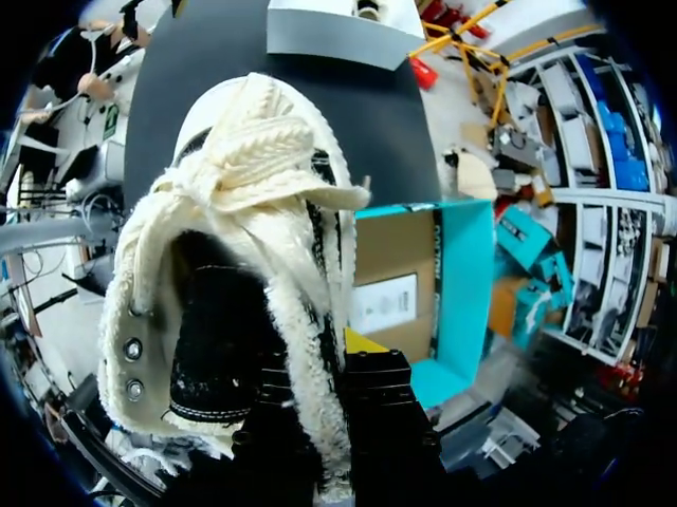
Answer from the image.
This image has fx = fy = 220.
[request] Range to the open teal shoebox @ <467, 285>?
a. 0.382 m b. 0.578 m
[reply] a.
[request] Range to point <402, 148>?
a. 0.647 m b. 0.272 m c. 0.419 m
[reply] c.
[request] Range to point <392, 92>?
a. 0.652 m b. 0.397 m
[reply] b.
[request] Range to point <494, 310>?
a. 0.333 m b. 2.191 m c. 0.625 m d. 1.170 m
[reply] d.
[request] Range to point <497, 319>?
a. 1.694 m b. 0.780 m c. 0.529 m d. 1.149 m
[reply] d.
[request] Range to point <374, 120>?
a. 0.617 m b. 0.958 m c. 1.486 m d. 0.398 m
[reply] d.
[request] How far away does point <497, 185> sit from the point where this was shot?
a. 0.646 m b. 2.345 m c. 1.231 m d. 0.339 m
[reply] c.
